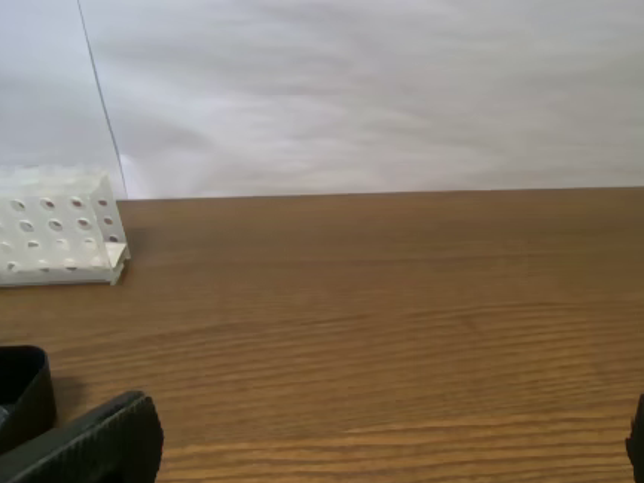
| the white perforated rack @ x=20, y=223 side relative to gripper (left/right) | left |
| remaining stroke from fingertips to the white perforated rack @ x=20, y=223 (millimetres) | 265 |
